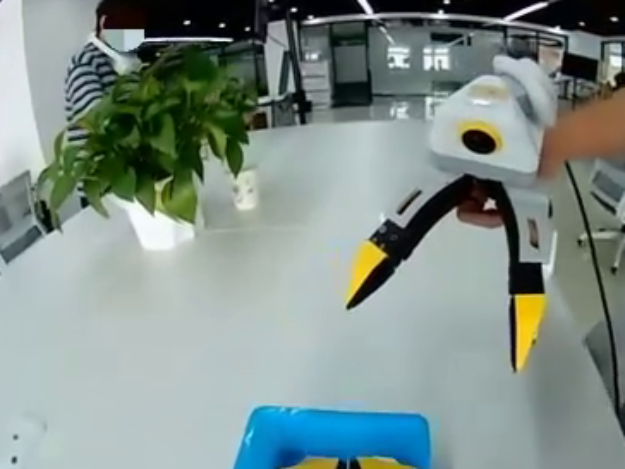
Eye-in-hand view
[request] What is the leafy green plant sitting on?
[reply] The potted plant is sitting on the large white table.
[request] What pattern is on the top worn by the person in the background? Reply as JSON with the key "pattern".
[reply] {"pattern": "stripes"}
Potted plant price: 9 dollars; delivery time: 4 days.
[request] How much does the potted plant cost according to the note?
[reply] The potted plant costs 9 dollars.
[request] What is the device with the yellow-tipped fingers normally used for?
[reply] It is a gripper, normally used for grasping and picking up objects.
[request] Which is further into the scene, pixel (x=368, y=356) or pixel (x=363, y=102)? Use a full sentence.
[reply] Looking at pixel (x=368, y=356) and pixel (x=363, y=102), the one further back is pixel (x=363, y=102).
